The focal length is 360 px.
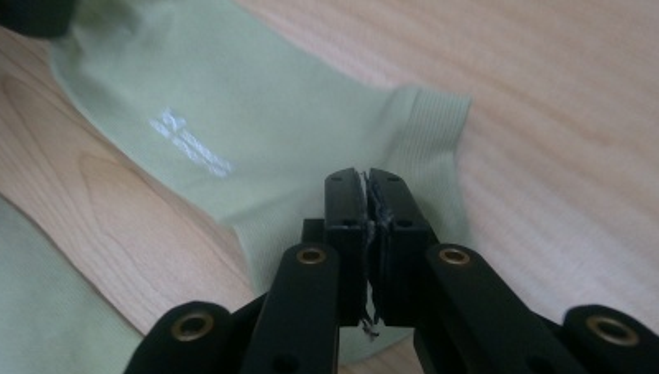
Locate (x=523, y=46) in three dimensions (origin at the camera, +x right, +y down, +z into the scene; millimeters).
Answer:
(77, -56, 143)

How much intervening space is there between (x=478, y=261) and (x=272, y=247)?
0.174ft

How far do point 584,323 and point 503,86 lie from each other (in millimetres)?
104

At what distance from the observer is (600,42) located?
0.464ft

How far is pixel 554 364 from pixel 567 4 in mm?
158

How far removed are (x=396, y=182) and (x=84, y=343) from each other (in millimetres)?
110

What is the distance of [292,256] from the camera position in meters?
0.071

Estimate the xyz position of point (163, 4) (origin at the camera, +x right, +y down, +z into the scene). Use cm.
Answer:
(-7.2, -7.9, 15.3)

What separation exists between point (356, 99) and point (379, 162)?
28 mm

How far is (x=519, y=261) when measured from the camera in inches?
4.55

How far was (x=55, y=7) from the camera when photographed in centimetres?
10.1

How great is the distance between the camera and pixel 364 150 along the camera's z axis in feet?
0.375

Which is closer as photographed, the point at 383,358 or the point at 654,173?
the point at 383,358

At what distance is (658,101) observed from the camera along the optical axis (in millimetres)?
132

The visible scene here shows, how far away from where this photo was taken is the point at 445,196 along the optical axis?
0.331ft

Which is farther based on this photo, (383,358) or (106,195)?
(106,195)

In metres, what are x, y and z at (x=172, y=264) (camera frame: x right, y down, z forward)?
(-0.053, 0.026, 0.120)

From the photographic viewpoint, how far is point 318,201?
4.17 inches

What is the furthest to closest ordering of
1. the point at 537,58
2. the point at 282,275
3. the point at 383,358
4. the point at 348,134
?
the point at 537,58 → the point at 348,134 → the point at 383,358 → the point at 282,275

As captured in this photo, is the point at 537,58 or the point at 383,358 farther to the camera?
the point at 537,58

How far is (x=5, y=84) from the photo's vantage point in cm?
14.9

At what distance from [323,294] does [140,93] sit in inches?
4.72

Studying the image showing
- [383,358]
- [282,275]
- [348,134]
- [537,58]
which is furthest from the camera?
[537,58]
